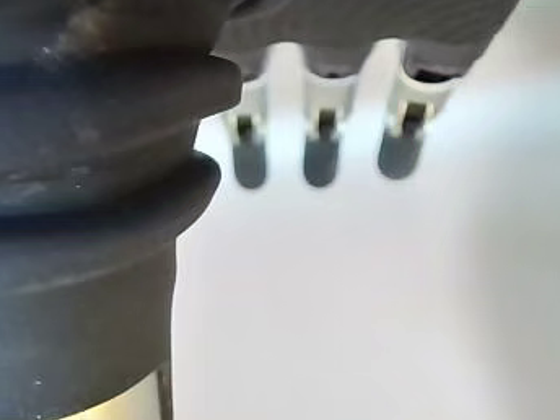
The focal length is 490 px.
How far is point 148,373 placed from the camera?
7.3 cm

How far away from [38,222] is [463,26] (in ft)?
0.257

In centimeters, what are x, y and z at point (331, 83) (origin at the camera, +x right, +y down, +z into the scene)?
(1.6, -3.9, 16.0)

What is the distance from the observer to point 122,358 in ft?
0.219

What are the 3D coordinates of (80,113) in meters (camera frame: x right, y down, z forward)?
(-0.020, -0.010, 0.049)

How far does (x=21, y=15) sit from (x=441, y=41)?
7.5 cm

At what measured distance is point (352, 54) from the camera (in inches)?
4.89

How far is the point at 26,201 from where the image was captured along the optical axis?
0.169 feet

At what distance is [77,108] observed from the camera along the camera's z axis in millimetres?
48

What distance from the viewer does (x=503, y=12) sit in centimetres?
9.1

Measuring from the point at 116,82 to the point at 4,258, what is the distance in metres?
0.022

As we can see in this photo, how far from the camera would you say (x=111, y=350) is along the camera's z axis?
0.211ft

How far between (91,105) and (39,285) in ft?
0.070

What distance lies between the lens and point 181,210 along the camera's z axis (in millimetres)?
63

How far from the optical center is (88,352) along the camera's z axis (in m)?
0.062

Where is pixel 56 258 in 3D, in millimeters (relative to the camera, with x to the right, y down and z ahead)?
(-25, 5, 53)
